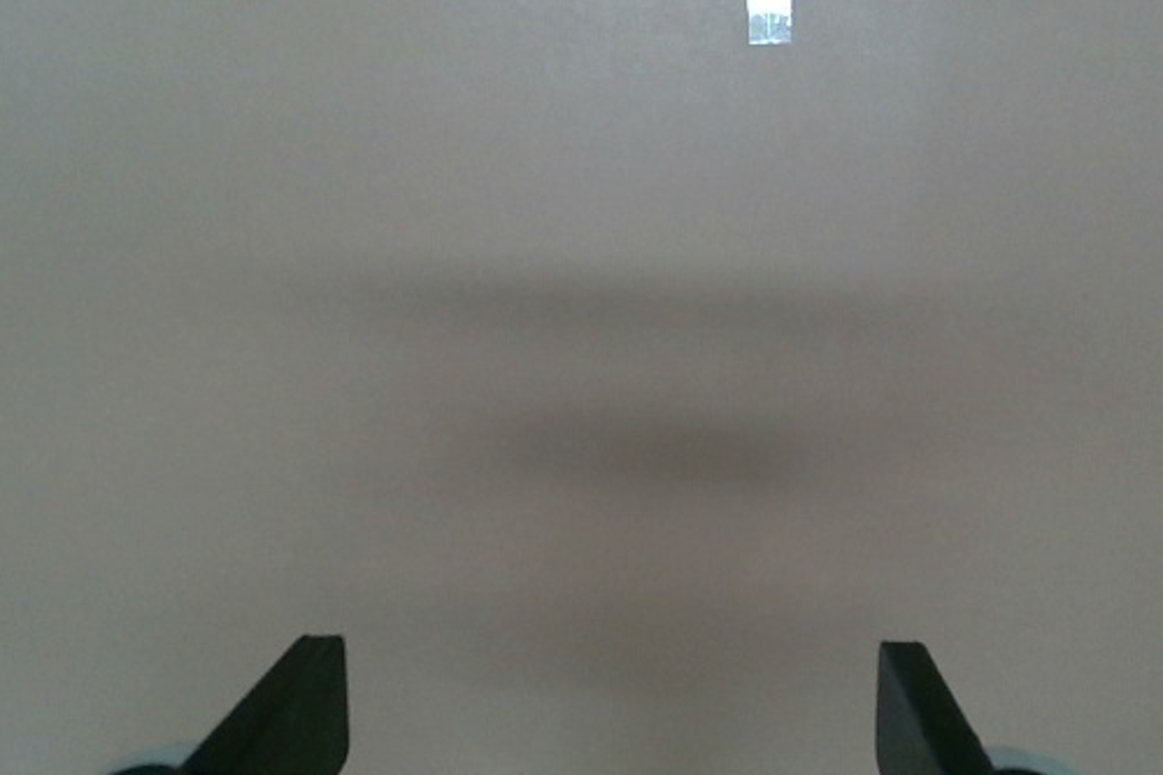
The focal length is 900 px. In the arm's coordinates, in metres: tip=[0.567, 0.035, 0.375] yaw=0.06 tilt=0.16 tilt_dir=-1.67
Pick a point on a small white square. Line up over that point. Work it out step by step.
Small white square: pixel (771, 3)
Going straight down, the gripper lands at: (671, 265)
Gap right in the image ≈ 0.059 m
Gap up in the image ≈ 0.148 m
Image right, in the arm's axes = (cos(yaw), sin(yaw)) = (cos(0.06), sin(0.06)) = (0.998, 0.060)
Image up, in the arm's axes = (-sin(yaw), cos(yaw)) = (-0.060, 0.998)
Move = gap right × image right + gap up × image up = 0.059 × (0.998, 0.060) + 0.148 × (-0.060, 0.998) = (0.050, 0.151) m
Target = tip + move = (0.567, 0.035) + (0.050, 0.151) = (0.617, 0.186) m
Length of the move = √(0.050² + 0.151²) = 0.159 m
Lined up to begin with (within 0.02 m)? 0.159 ≥ 0.02, so no
